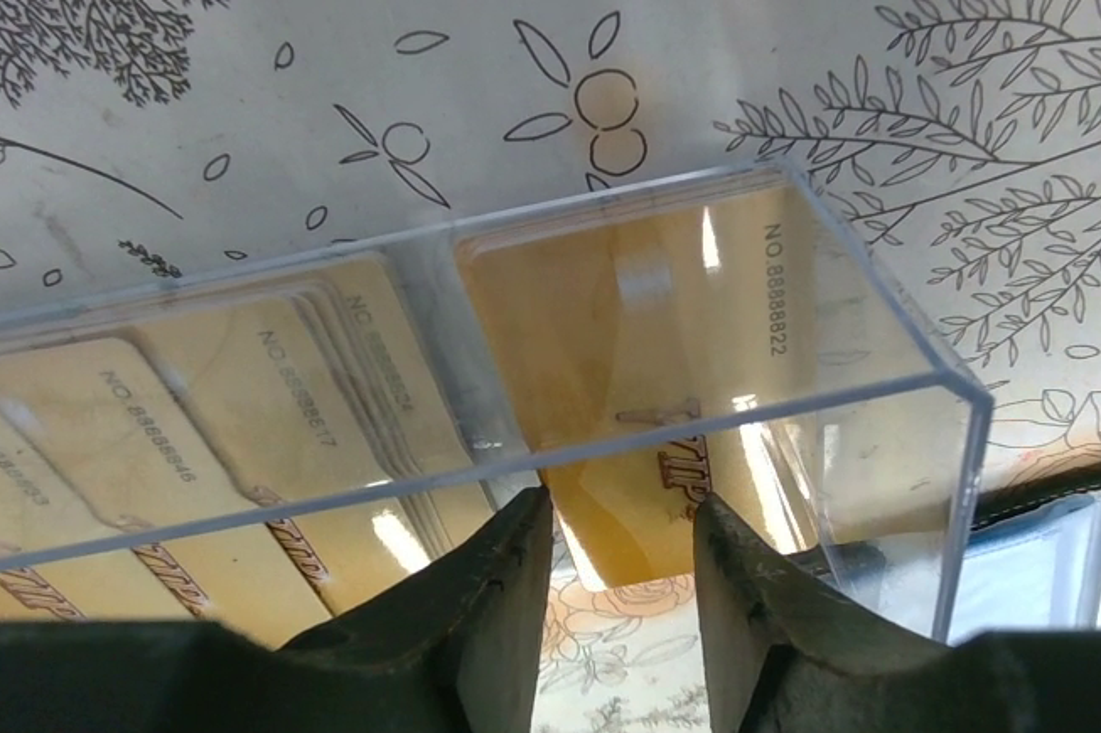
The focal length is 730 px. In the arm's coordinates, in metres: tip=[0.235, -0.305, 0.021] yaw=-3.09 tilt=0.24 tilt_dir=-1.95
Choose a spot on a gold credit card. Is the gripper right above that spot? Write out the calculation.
Gold credit card: at (646, 312)
Where the gripper would land: (621, 503)
Gap right in the picture: about 0.004 m
Gap up in the picture: about 0.043 m
Picture right, in the arm's axes = (cos(yaw), sin(yaw)) = (cos(-3.09), sin(-3.09)) = (-0.999, -0.052)
Picture up, in the arm's axes = (-sin(yaw), cos(yaw)) = (0.052, -0.999)
Move = gap right * picture right + gap up * picture up = 0.004 * (-0.999, -0.052) + 0.043 * (0.052, -0.999) = (-0.002, -0.043) m
Target = tip + move = (0.235, -0.305) + (-0.002, -0.043) = (0.233, -0.348) m
Distance to move = sqrt((-0.002)^2 + (-0.043)^2) = 0.043 m
Lined up (within 0.02 m)? 0.043 >= 0.02, so no
